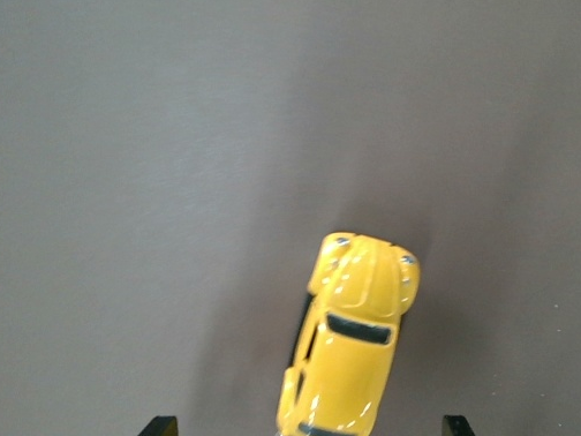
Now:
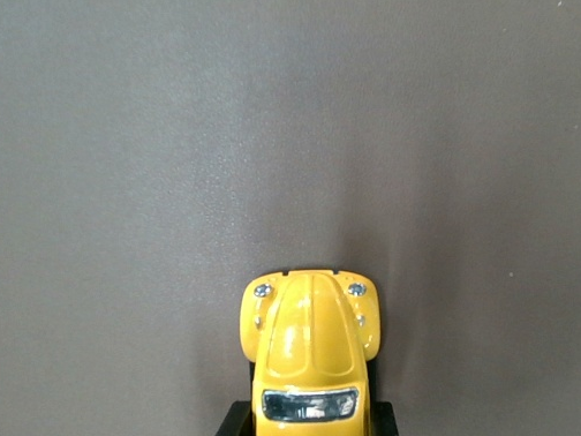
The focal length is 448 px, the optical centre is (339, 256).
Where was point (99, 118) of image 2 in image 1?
[174, 392]
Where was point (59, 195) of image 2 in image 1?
[128, 432]
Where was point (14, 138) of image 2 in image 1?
[110, 389]
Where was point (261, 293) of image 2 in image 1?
moved
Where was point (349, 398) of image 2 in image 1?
moved
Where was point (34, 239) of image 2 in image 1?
out of view
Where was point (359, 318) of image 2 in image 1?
moved
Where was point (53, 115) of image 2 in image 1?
[142, 382]
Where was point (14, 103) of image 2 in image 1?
[118, 368]
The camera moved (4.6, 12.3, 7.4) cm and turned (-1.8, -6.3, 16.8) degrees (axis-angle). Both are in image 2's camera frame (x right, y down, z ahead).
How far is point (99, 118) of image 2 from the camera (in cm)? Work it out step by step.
In image 1: (174, 392)
Lens distortion: small
Without the rotation = (174, 392) rotated by (1.8, 6.3, -16.8) degrees = (271, 406)
Disparity in y = 406 - 118 = 288 px
Pixels from centre = 406 - 256 = 150 px
Depth = (focal length × move down - pixels from centre × move ahead) / disparity = (448 × 12.3 - 150 × 7.4) / 288 = (5510.4 - 1110) / 288 = 4400.4 / 288 = 15.3 cm
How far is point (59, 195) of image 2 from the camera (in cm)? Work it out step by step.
In image 1: (128, 432)
Lens distortion: small
Without the rotation = (128, 432) rotated by (1.8, 6.3, -16.8) degrees = (241, 454)
Disparity in y = 454 - 195 = 259 px
Pixels from centre = 454 - 256 = 198 px
Depth = (focal length × move down - pixels from centre × move ahead) / disparity = (448 × 12.3 - 198 × 7.4) / 259 = (5510.4 - 1465.2) / 259 = 4045.2 / 259 = 15.6 cm
